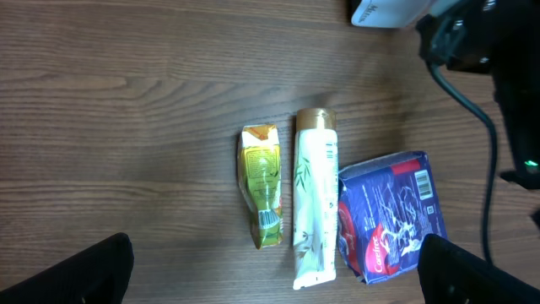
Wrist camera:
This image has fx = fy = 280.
A grasp on the white bottle at (315, 149) requires a jaw opening of about 2.0 inches.
From one end to the other, the white bottle at (315, 149) is roughly 7.7 inches.
